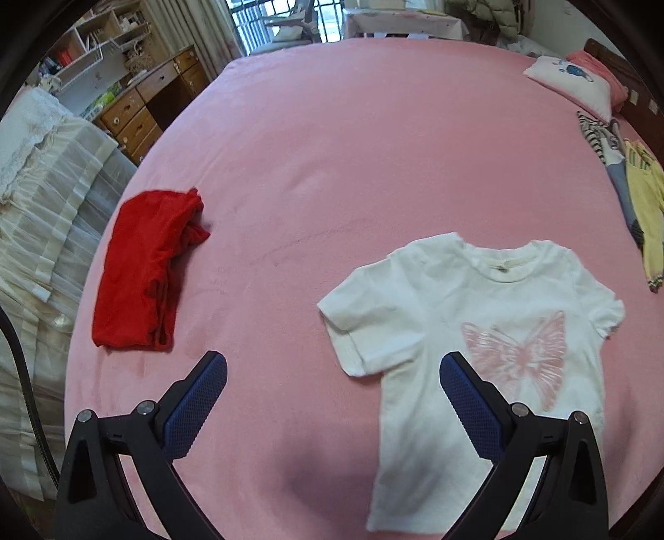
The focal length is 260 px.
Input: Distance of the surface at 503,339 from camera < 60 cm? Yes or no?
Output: Yes
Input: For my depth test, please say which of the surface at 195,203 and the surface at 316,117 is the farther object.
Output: surface at 316,117
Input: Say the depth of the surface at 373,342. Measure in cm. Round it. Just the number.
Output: 25
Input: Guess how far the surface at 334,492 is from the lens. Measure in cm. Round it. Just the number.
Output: 21
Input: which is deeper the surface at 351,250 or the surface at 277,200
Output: surface at 277,200
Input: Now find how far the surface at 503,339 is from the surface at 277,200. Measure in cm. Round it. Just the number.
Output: 37
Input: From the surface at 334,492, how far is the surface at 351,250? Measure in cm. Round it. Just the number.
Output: 29
